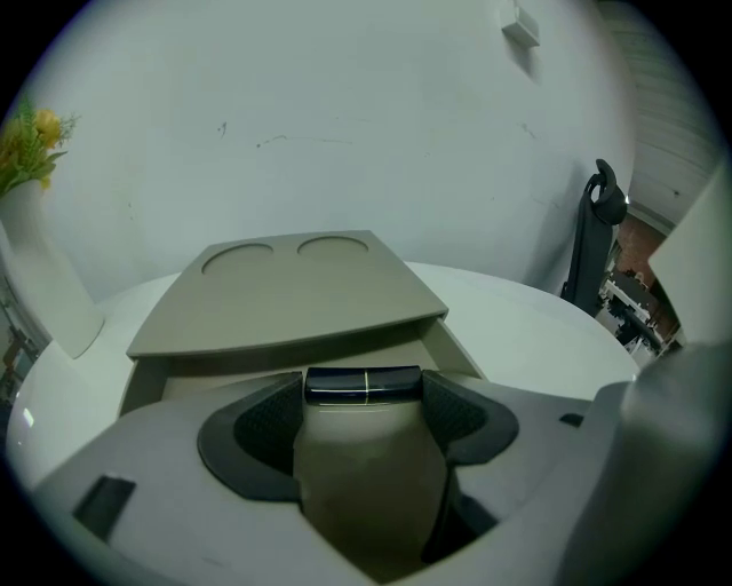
Input: How much is the distance from the dark oblong makeup case at (361,385) to point (502,235)? Roughly is fine. Don't use digits.
Output: Forty-eight centimetres.
Input: Quick check: how far is point (333,277) from point (476,259)? Roughly is fine. Don't use digits.
Output: Thirty-nine centimetres.
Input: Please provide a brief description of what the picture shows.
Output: A gripper holds a dark, glossy oblong object over the open drawer of a beige box on a round white table, with a flower vase to the left and a pale wall behind.
Input: Figure out whether point (410,339) or the dark oblong makeup case at (361,385) is nearer the camera.
Output: The dark oblong makeup case at (361,385).
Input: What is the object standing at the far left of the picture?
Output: A white vase with flowers
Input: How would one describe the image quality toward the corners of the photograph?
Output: The corners are darkened to black by the strong vignetting of a wide-angle lens.
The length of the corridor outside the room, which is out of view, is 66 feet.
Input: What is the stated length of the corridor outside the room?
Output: 66 feet
